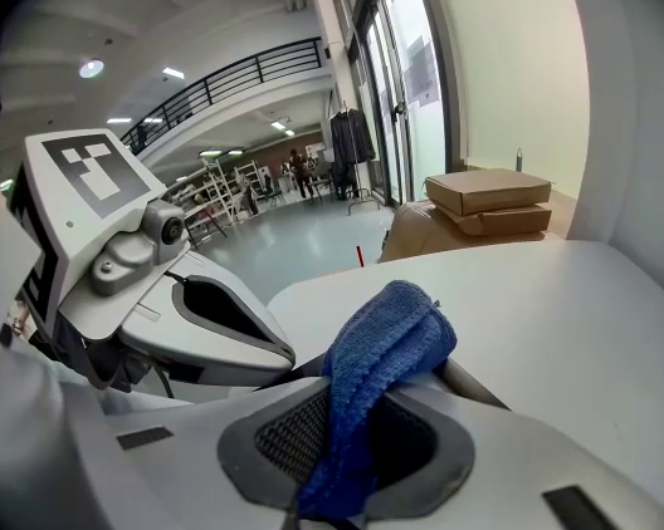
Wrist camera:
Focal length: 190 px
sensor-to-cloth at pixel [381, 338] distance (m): 0.09
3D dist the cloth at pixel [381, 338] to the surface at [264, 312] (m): 0.09
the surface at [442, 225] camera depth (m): 0.39
